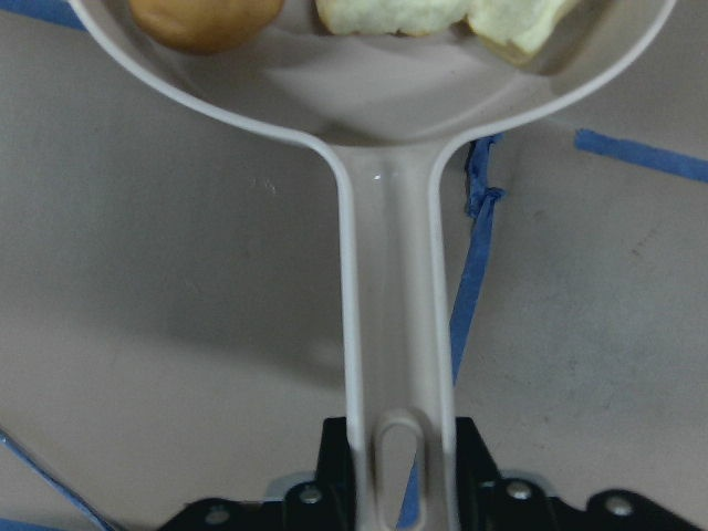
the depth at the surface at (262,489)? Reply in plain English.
24.7 centimeters.
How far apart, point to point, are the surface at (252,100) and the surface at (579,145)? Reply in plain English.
roughly 14.6 centimeters
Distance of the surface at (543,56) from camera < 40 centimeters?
yes
